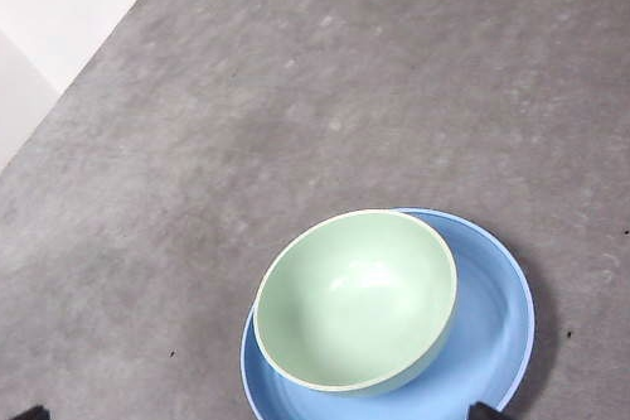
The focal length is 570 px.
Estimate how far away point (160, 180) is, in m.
0.63
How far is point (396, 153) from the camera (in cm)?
49.1
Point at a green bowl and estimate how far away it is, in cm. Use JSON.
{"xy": [355, 300], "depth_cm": 42.2}
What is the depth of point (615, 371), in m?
0.33
